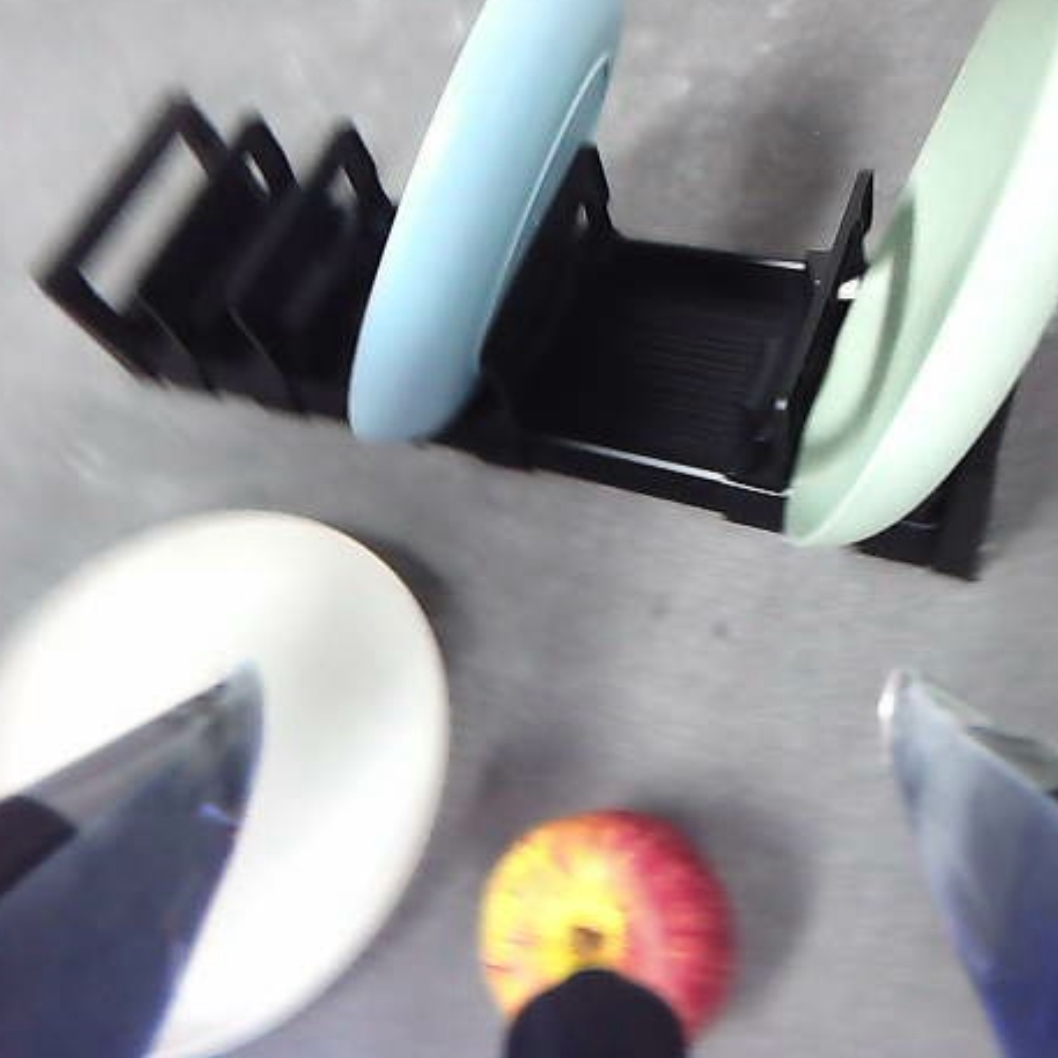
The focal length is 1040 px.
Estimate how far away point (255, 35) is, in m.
0.636
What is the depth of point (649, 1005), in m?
0.250
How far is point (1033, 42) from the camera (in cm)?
26.5
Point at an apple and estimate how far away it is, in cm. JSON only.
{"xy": [603, 890], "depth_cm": 28.4}
